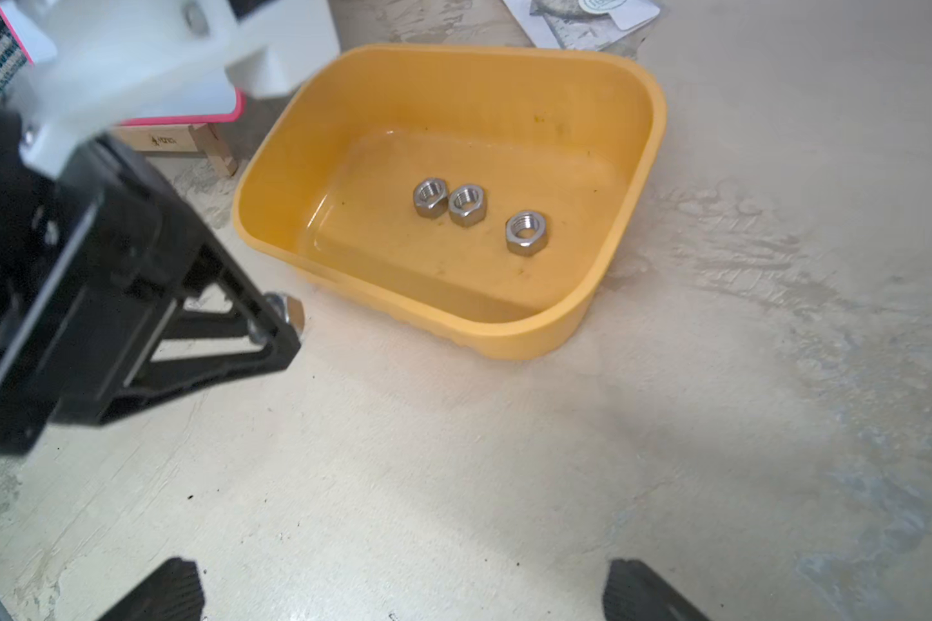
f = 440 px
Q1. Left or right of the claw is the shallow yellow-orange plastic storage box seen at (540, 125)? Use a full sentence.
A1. Relative to the gripper, the shallow yellow-orange plastic storage box seen at (540, 125) is on the right.

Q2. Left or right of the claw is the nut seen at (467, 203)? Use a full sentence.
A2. Relative to the gripper, the nut seen at (467, 203) is on the right.

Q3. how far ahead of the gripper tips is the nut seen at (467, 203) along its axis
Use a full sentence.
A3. Looking down the gripper's axis, the fingertips are behind the nut seen at (467, 203) by 25.3 cm.

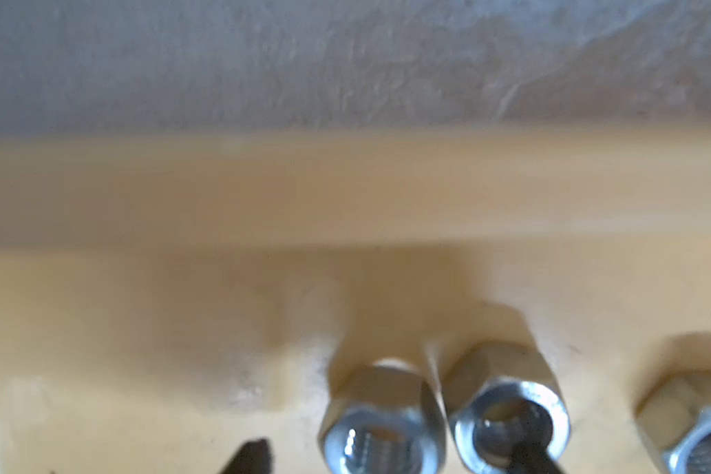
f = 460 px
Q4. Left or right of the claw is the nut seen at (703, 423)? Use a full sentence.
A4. Relative to the gripper, the nut seen at (703, 423) is on the right.

